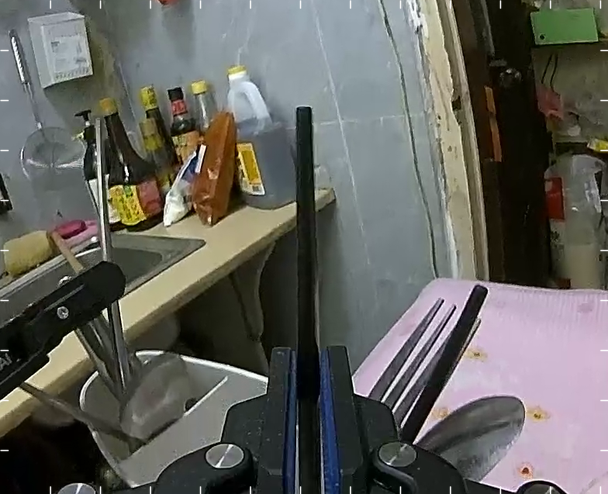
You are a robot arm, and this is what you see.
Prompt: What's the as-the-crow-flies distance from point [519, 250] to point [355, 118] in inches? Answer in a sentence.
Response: Point [519, 250] and point [355, 118] sit about 39.0 inches from each other.

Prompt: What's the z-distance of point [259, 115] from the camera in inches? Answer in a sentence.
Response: Point [259, 115] has a depth from the camera of 30.3 inches.

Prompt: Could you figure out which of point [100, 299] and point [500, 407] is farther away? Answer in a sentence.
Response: Between point [100, 299] and point [500, 407], the object deeper in the scene is point [100, 299].

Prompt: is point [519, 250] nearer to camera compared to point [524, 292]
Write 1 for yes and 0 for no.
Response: 0

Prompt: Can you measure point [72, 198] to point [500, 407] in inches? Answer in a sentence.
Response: As the crow flies, point [72, 198] to point [500, 407] is 40.8 inches.

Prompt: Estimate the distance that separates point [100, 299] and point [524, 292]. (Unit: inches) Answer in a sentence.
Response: The distance separating point [100, 299] and point [524, 292] is roughly 13.9 inches.

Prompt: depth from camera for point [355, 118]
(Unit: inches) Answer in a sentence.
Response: From the look of it, point [355, 118] is 29.9 inches from the camera.

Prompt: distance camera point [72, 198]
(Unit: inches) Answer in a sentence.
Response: In camera coordinates, point [72, 198] has a depth of 38.2 inches.

